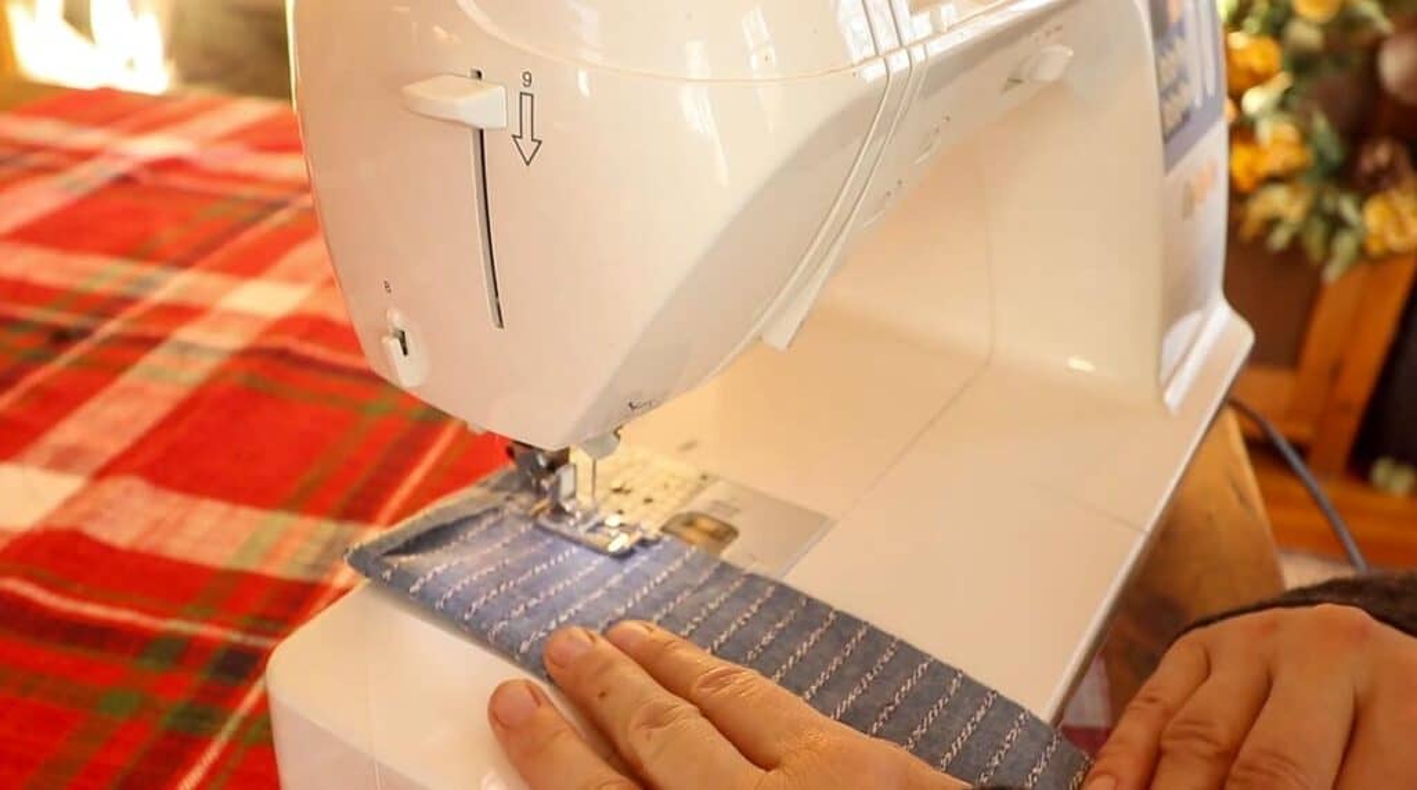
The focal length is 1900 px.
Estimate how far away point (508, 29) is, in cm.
46.0
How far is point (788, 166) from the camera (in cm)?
47.9
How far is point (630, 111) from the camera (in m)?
0.462
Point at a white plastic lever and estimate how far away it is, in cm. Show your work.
Pixel: (460, 101)
Edge pixels: (404, 93), (507, 108)
Apparent size = sqrt((507 - 404)**2 + (108 - 93)**2) = 104 px
Actual size ~ 2.5 cm
Distance = focal length * actual size / apparent size = 1900 * 2.5 / 104 = 45.7 cm
